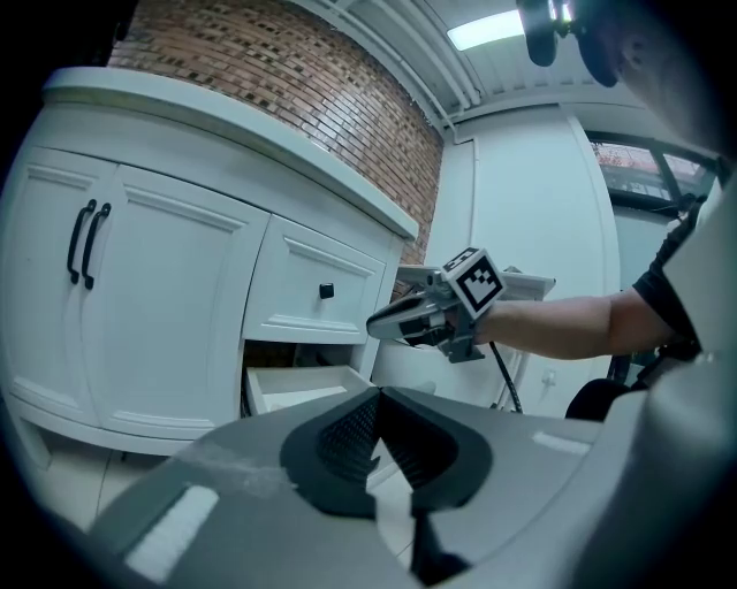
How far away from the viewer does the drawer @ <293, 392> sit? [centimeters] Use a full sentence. Looking through the camera, the drawer @ <293, 392> is about 36.1 centimeters away.
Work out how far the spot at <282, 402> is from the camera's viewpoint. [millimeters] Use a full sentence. Along the camera's viewing axis, the spot at <282, 402> is 317 millimeters out.
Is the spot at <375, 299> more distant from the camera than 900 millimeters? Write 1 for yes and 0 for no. 0
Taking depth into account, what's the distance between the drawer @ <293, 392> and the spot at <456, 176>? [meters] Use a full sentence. Measured point to point, the drawer @ <293, 392> and the spot at <456, 176> are 1.801 meters apart.
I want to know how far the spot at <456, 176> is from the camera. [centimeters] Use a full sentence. The distance from the camera to the spot at <456, 176> is 124.1 centimeters.
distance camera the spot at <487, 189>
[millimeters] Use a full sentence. From the lens, the spot at <487, 189> is about 1052 millimeters away.
